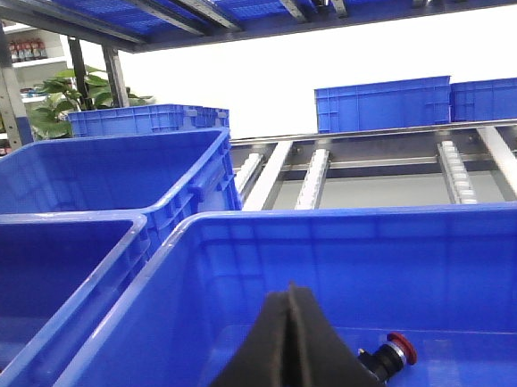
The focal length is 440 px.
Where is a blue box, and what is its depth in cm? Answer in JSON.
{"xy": [411, 102], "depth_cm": 142.1}
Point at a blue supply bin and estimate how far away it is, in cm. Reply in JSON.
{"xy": [471, 279], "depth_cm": 46.7}
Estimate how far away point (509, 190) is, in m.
0.81
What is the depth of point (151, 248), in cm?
52.2
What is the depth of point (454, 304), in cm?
48.6
